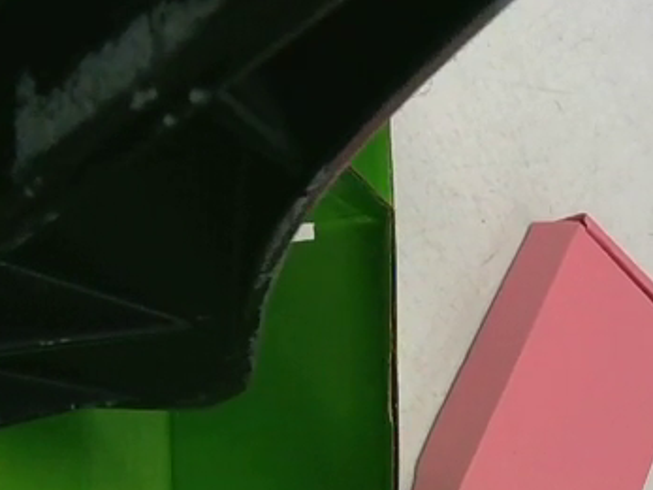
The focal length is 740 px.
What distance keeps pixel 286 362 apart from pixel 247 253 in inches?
2.93

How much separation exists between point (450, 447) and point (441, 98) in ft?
0.40

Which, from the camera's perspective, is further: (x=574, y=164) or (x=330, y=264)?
(x=574, y=164)

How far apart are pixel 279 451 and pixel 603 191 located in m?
0.21

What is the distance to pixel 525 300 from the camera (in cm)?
25.9

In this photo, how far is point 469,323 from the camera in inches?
10.57

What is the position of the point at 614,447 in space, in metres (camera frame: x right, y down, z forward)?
(0.108, 0.076, 0.265)

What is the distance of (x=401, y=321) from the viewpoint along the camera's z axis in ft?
0.83

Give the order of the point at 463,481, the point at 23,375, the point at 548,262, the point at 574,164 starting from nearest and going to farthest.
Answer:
the point at 23,375 → the point at 463,481 → the point at 548,262 → the point at 574,164

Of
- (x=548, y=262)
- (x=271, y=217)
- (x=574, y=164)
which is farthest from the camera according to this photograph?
(x=574, y=164)

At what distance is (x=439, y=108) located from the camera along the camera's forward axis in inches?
10.57

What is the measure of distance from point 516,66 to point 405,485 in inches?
6.48

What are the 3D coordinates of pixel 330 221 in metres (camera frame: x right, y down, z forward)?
(0.001, -0.005, 0.151)

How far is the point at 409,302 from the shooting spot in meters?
0.26

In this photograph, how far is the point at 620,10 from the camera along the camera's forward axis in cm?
32.4

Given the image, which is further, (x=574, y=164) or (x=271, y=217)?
(x=574, y=164)

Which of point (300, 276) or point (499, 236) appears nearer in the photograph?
point (300, 276)

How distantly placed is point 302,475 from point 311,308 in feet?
0.12

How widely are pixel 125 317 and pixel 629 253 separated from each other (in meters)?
0.27

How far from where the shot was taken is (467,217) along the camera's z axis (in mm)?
272

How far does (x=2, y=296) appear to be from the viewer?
84 millimetres

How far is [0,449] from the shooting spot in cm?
16.1

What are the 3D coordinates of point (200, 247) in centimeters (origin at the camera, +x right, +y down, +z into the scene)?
(-1.4, 0.0, 8.5)
